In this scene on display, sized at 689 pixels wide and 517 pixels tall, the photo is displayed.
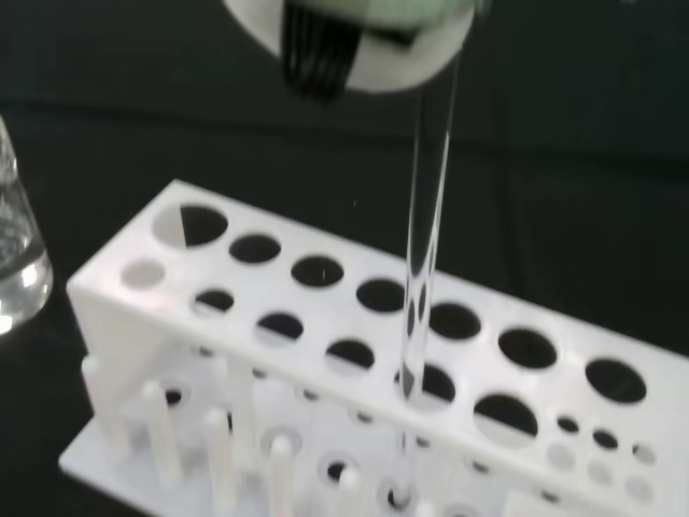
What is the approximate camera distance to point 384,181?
1.468ft

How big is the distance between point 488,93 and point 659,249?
0.636 ft

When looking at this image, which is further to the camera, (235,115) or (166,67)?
(166,67)

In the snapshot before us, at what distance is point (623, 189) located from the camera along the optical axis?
45.9 centimetres

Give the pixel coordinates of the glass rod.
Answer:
(425, 253)

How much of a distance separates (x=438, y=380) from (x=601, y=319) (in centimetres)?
14.6

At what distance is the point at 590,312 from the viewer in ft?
1.231

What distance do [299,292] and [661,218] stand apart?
0.966 feet

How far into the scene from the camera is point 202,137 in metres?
0.470

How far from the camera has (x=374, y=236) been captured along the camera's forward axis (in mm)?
408

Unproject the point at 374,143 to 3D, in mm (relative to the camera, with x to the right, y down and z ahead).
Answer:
(19, -84, 478)

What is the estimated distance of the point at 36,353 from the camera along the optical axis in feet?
1.090

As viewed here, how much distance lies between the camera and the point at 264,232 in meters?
0.279

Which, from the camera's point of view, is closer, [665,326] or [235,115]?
[665,326]

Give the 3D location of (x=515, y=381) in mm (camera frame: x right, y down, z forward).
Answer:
(58, 43, 229)

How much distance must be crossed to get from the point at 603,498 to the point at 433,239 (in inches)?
3.84

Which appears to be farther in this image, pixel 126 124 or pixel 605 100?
pixel 605 100

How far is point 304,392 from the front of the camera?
31.8 centimetres
